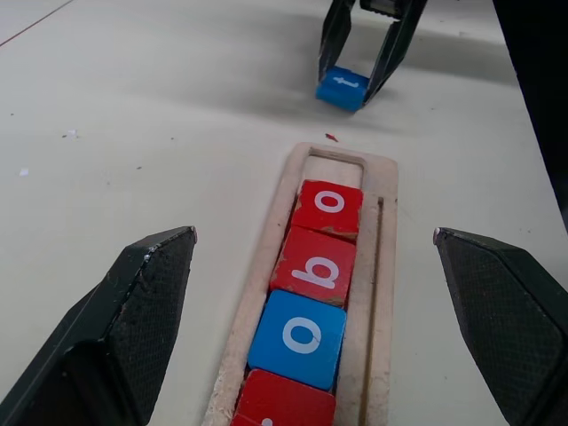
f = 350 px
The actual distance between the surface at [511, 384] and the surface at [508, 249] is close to 28 millimetres.
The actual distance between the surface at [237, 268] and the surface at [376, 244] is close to 67 millimetres.
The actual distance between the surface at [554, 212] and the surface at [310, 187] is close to 135 millimetres.
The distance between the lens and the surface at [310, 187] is 177 millimetres.
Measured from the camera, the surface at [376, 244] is 167 millimetres away.
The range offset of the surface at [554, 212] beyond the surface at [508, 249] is 112 millimetres.
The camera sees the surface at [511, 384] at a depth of 69 millimetres.
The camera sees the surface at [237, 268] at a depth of 159 millimetres.
